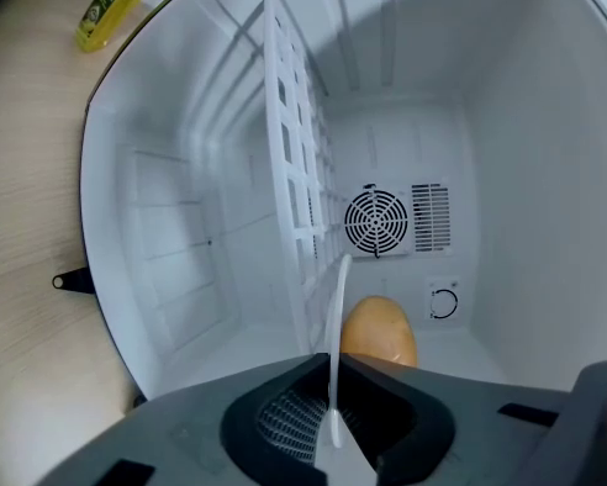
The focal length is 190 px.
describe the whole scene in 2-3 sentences The camera looks into a small white fridge-like compartment with its door open, with a round fan grille, a slotted vent and a dial on the back wall. A smooth orange-tan rounded object sits at the bottom next to a white grid shelf, and the dark gripper is in the foreground. Outside on the left is a light wood surface with a bottle of yellow liquid on it.
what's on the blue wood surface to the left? The surface is light tan, not blue; a yellow bottle's on it.
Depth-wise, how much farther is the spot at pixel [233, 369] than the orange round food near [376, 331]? roughly 9.3 cm
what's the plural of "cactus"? It's "cacti", though "cactuses" is also accepted.
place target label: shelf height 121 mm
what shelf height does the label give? 121 mm
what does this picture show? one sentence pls A wrist or gripper camera view into an open white mini fridge, with a white grid shelf and a smooth orange-tan rounded item inside.
